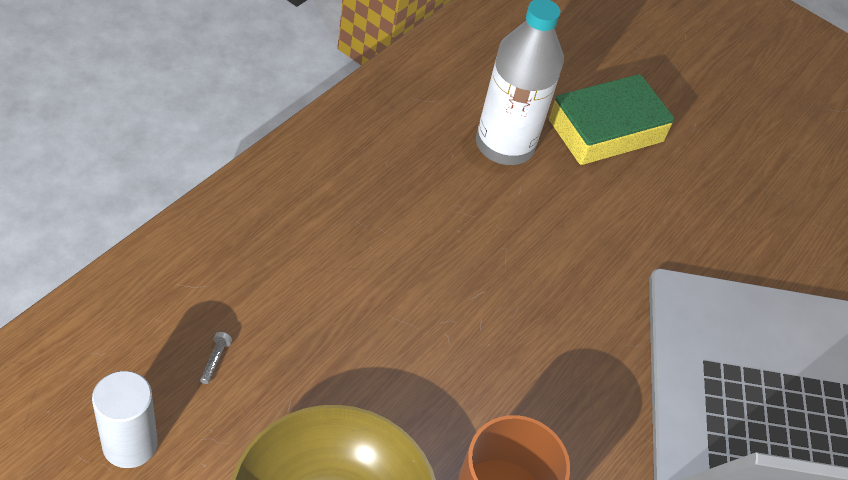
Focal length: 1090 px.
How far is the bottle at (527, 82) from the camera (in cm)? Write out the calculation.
Physical size ≈ 6.1 cm
Edges: (493, 72), (553, 91)
Apparent size = √((553 − 493)² + (91 − 72)²) = 63 px
Distance = focal length × physical size ÷ apparent size = 1090 × 6.1 ÷ 63 = 105.5 cm
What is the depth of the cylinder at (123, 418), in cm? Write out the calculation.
Physical size ≈ 4.3 cm
Edges: (97, 422), (154, 415)
Apparent size = √((154 − 97)² + (422 − 415)²) = 57 px
Distance = focal length × physical size ÷ apparent size = 1090 × 4.3 ÷ 57 = 82.2 cm
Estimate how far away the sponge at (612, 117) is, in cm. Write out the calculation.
Physical size ≈ 11.7 cm
Edges: (558, 133), (662, 103)
Apparent size = √((662 − 558)² + (133 − 103)²) = 108 px
Distance = focal length × physical size ÷ apparent size = 1090 × 11.7 ÷ 108 = 118.1 cm
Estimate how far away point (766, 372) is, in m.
1.006
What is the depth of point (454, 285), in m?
1.033
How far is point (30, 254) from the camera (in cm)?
185.1
